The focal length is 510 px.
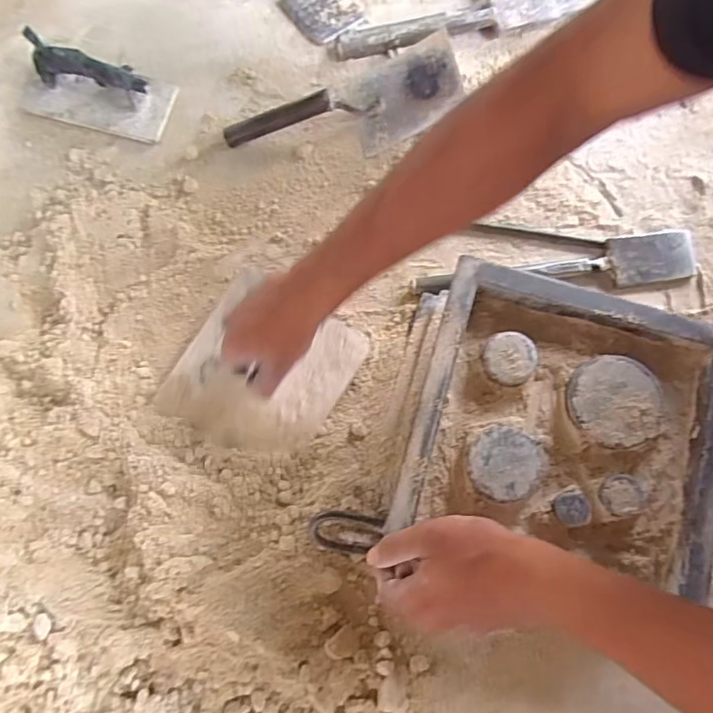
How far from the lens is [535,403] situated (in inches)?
16.86

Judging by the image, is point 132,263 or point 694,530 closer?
point 694,530

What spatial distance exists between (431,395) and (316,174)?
1.106 feet

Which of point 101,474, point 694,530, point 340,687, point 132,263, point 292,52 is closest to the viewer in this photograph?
point 694,530

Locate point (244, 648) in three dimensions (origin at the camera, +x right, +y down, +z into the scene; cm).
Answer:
(-9.8, 25.5, 44.6)

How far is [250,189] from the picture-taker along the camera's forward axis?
607 mm

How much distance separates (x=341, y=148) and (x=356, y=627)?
1.725 ft

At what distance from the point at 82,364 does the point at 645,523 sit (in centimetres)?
54.4

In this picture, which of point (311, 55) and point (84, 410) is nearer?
point (84, 410)

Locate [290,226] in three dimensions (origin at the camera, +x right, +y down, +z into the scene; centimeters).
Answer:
(-7.7, -15.1, 59.3)

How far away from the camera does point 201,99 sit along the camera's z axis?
63.5 centimetres

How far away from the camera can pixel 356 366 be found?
1.736ft

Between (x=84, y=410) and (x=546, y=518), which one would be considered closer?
(x=546, y=518)

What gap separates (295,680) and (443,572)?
200mm

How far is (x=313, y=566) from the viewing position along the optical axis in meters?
0.478

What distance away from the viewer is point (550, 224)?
590 mm

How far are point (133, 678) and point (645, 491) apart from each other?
0.472 m

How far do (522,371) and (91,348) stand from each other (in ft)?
1.441

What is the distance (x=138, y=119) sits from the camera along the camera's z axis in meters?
0.611

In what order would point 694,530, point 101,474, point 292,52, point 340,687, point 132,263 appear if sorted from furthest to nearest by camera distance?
1. point 292,52
2. point 132,263
3. point 101,474
4. point 340,687
5. point 694,530

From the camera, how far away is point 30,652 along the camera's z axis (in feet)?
1.457

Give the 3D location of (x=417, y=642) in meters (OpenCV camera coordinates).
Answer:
(0.057, 0.267, 0.476)

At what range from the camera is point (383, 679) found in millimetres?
459
